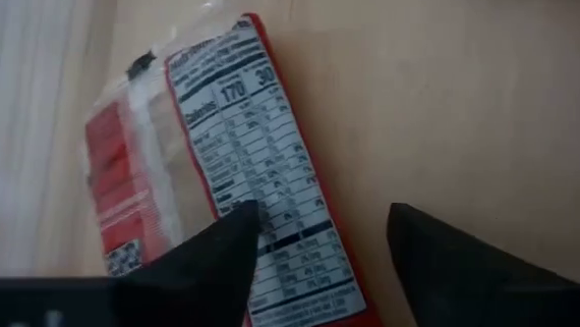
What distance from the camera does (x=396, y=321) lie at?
0.334 ft

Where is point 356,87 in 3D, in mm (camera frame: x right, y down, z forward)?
(23, -26, 114)

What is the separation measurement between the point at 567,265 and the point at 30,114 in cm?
29.0

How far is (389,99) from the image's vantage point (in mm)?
108

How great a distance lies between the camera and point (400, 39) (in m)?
0.107

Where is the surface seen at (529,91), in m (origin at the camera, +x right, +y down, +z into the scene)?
(0.067, -0.020, 0.089)

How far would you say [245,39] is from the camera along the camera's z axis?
113 mm

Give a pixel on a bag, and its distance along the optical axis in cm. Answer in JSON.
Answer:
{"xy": [245, 168], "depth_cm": 11.2}

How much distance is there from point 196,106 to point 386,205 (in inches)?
2.94

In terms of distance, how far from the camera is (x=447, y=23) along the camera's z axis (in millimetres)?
101

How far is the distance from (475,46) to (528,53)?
0.54 inches

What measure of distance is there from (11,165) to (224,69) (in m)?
0.206

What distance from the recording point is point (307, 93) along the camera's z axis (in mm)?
123

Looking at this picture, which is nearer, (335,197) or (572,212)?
(572,212)

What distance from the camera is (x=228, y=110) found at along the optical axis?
11.5 cm

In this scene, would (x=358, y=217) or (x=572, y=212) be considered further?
(x=358, y=217)

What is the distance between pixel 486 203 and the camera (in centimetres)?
9.2

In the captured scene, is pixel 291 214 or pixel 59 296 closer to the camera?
pixel 59 296
